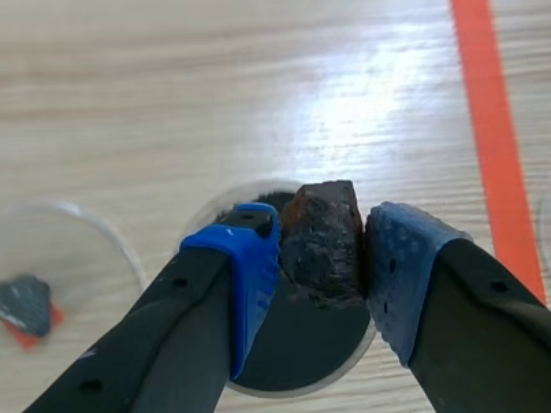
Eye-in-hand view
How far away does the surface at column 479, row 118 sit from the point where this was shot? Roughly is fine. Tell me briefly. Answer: 254 mm or so.
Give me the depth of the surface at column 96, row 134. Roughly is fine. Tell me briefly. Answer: 241 mm.
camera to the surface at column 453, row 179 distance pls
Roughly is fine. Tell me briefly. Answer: Roughly 246 mm.
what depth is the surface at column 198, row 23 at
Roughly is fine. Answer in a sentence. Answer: I'd estimate 256 mm.
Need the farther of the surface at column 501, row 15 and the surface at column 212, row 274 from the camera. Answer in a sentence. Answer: The surface at column 501, row 15 lies farther out.
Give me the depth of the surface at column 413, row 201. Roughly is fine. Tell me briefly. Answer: 243 mm from the camera.
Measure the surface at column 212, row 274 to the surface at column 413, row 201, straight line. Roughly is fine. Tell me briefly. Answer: roughly 156 mm
